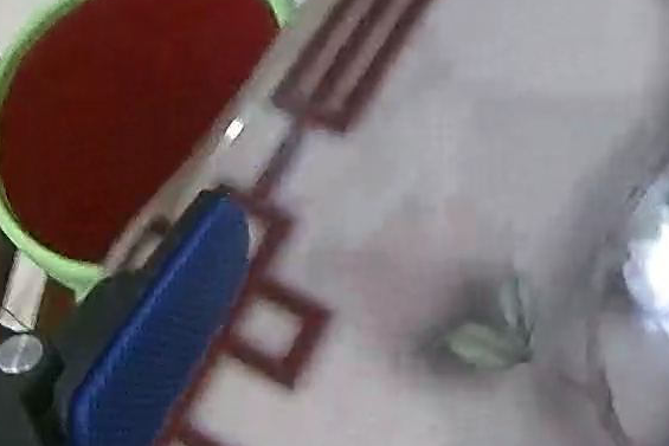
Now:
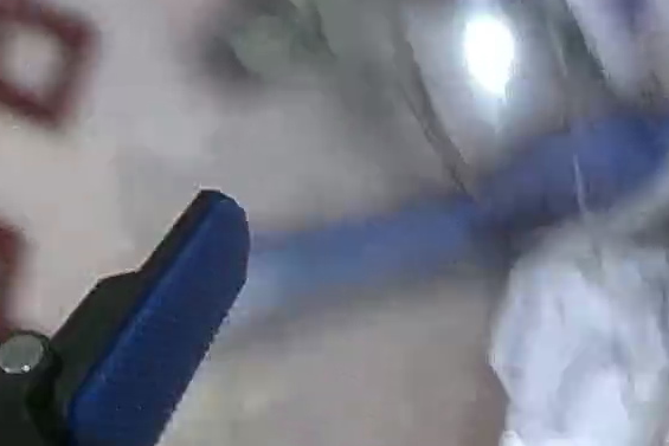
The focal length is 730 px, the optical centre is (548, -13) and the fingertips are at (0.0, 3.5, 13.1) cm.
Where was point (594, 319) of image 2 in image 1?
out of view
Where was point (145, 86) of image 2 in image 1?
[370, 364]
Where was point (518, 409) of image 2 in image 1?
out of view
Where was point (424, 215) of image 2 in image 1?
out of view
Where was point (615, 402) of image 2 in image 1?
out of view
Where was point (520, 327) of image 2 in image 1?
out of view
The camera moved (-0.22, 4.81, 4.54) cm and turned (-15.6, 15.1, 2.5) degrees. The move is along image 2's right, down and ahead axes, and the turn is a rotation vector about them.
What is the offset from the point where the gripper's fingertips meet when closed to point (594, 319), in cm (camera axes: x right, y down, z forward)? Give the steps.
In image 1: out of view, so can't triangulate
Depth by eye: about 15.9 cm
Right of the camera: about 1.1 cm
Down from the camera: about 7.8 cm
From the fingertips = (right, down, depth) - fingertips = (1.1, 7.8, 15.9) - (0.0, 3.5, 13.1) = (1.1, 4.3, 2.8) cm
Between the fingers? no
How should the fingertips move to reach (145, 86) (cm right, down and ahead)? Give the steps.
In image 1: (370, 364)
Lens distortion: too large to triangulate
Depth by eye: about 19.8 cm
Right of the camera: about -12.4 cm
Down from the camera: about 3.0 cm
From the fingertips = (right, down, depth) - fingertips = (-12.4, 3.0, 19.8) - (0.0, 3.5, 13.1) = (-12.4, -0.5, 6.7) cm
Between the fingers? no
